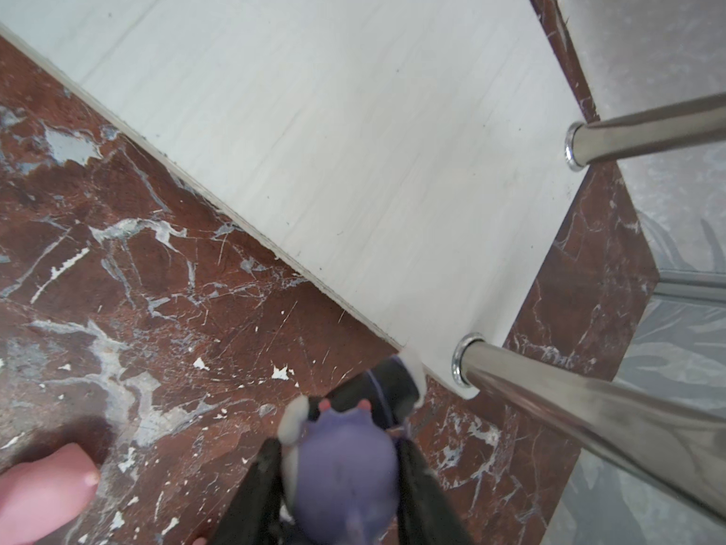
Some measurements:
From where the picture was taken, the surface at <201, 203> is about 0.17 m away.
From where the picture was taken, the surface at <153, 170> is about 0.16 m away.
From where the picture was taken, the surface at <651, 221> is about 0.48 m away.
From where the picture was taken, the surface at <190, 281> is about 0.17 m away.
